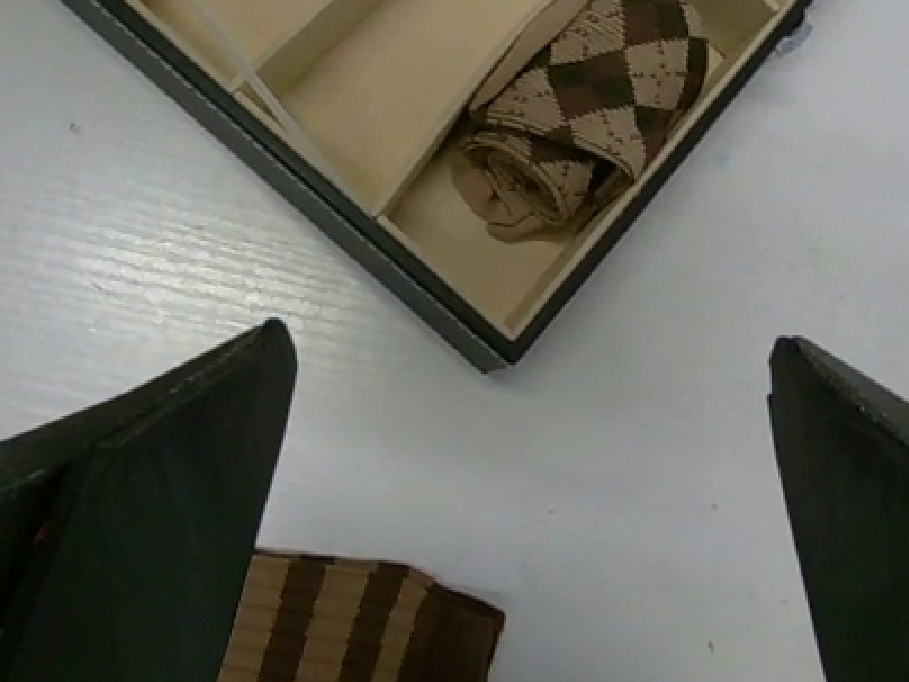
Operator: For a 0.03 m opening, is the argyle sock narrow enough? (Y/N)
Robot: N.
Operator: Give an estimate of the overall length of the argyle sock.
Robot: 0.108 m.
